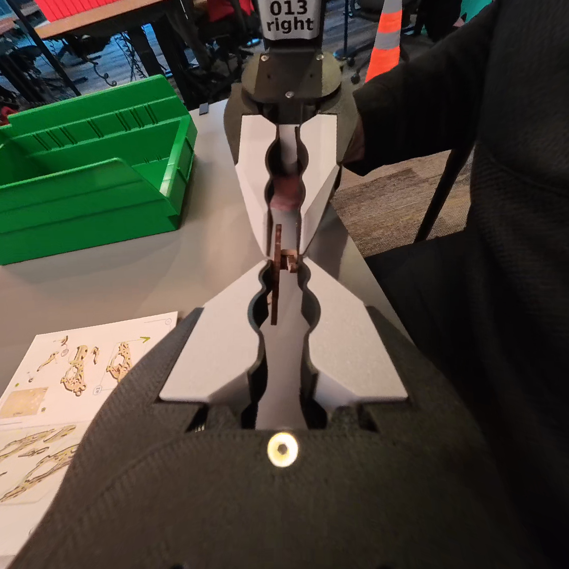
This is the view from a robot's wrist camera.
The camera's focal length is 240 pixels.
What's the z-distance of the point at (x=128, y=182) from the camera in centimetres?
Somewhere near 23.7 cm.
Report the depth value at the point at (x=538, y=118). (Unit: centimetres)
14.0 cm.
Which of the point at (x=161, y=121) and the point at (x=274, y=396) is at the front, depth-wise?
The point at (x=274, y=396), I think.
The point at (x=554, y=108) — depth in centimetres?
The point at (x=554, y=108) sits about 13.2 cm away.
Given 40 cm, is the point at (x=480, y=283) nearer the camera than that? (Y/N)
Y.
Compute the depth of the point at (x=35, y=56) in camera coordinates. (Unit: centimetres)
Somewhere near 297.6 cm.
